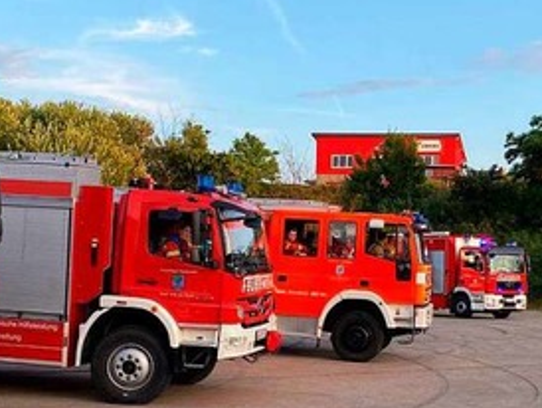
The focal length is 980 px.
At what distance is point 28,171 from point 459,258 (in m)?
21.2

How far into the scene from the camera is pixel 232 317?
11561 millimetres

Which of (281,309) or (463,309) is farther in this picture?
(463,309)

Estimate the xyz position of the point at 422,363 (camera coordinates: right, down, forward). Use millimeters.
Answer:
(2669, 2812, 17024)

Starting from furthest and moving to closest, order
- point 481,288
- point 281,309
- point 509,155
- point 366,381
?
point 509,155, point 481,288, point 281,309, point 366,381

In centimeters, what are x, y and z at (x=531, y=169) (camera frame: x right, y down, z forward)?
(1229, -164, 4559)

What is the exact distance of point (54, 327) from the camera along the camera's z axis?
11.6 metres

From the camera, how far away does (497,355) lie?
18.7 metres

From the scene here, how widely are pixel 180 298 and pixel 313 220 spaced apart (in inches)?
238

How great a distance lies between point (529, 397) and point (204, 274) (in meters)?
4.85

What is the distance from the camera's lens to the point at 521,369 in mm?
16365

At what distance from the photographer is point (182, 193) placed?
39.6ft

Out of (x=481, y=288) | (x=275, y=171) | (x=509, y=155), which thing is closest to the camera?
(x=481, y=288)

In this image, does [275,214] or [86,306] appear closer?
[86,306]

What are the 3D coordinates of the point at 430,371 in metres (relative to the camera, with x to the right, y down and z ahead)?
(2.62, 2.75, 15.84)

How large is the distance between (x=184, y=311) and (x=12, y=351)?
2075 mm

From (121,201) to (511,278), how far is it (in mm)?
21820

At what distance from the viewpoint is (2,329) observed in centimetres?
1177

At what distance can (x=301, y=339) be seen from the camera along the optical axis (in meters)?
17.3

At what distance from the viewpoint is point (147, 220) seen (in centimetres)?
1184

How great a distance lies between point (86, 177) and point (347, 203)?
4077 centimetres

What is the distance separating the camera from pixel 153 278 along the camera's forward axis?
11.6m
